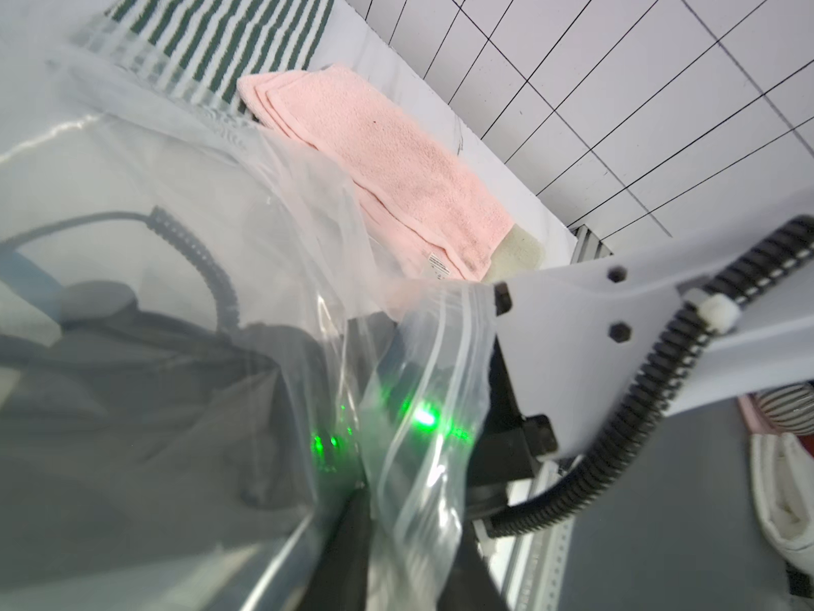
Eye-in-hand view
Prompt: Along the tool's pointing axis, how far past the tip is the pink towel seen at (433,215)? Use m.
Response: 0.35 metres ahead.

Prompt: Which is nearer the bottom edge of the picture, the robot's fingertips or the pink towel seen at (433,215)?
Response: The robot's fingertips are nearer the bottom of the picture than the pink towel seen at (433,215).

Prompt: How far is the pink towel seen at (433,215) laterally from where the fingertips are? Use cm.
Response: Roughly 6 centimetres to the right.

